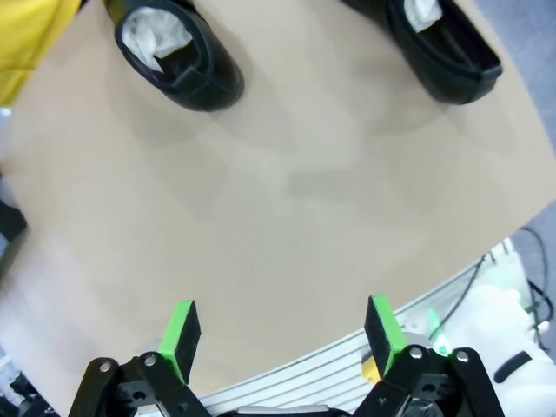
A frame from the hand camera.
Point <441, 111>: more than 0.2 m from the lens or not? Yep.
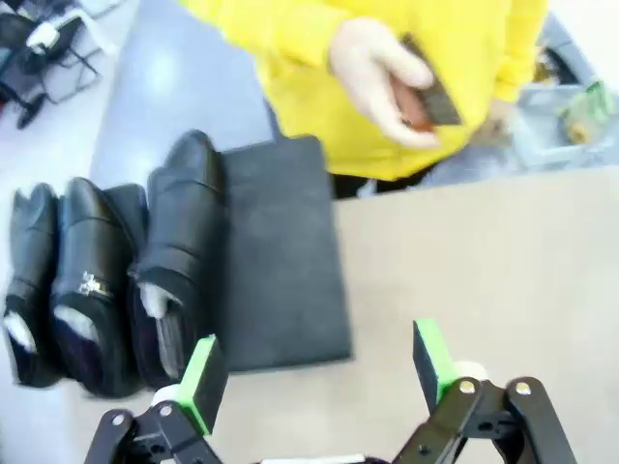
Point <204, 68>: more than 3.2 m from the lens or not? Nope.
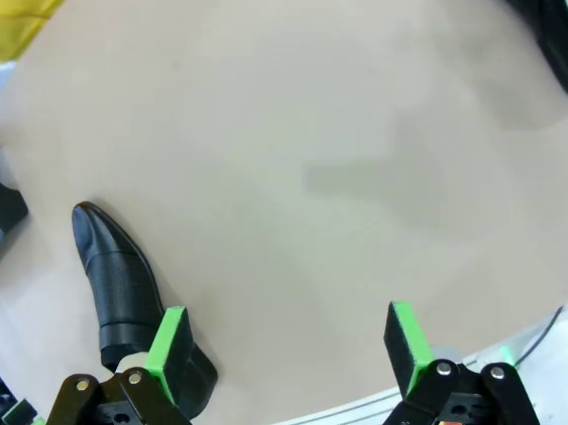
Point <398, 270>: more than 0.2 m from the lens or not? Yep.
